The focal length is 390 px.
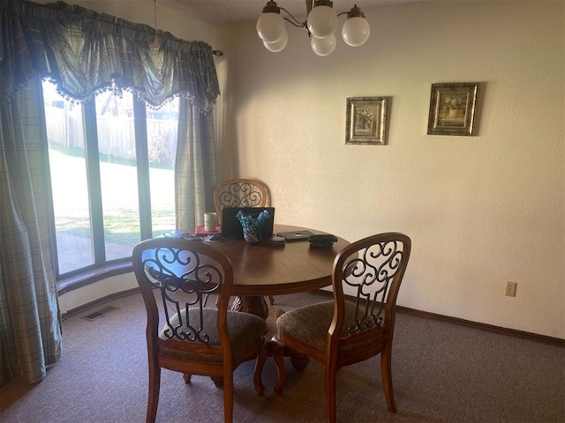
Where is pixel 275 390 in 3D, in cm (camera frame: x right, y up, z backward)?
(-3, -95, -207)

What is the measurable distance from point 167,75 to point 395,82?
1719 mm

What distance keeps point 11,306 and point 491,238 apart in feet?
9.76

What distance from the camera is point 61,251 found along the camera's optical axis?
9.33 ft

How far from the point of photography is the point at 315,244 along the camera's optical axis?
218 cm

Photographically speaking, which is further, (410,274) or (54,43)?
(410,274)

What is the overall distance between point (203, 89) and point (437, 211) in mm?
2077

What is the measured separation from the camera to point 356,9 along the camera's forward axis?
1.87 metres

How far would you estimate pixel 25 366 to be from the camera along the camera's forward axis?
2.10 metres

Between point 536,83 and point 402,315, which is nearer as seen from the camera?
point 536,83

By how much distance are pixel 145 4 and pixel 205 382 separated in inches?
105

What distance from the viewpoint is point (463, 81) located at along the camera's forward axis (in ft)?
8.72

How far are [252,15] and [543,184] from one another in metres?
2.48

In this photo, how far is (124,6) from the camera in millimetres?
2789

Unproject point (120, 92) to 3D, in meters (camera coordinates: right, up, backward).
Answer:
(-1.12, 0.83, -2.72)

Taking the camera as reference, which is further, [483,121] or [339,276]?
[483,121]

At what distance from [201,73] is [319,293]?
2.10m

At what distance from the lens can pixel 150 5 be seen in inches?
116

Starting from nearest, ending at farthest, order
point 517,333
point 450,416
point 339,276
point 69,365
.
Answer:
point 339,276
point 450,416
point 69,365
point 517,333

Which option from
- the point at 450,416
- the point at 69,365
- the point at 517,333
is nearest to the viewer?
the point at 450,416

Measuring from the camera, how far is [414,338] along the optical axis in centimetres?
268

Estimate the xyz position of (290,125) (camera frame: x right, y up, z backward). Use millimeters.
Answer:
(71, 726, -3324)

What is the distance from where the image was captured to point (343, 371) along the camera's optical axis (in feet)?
7.52
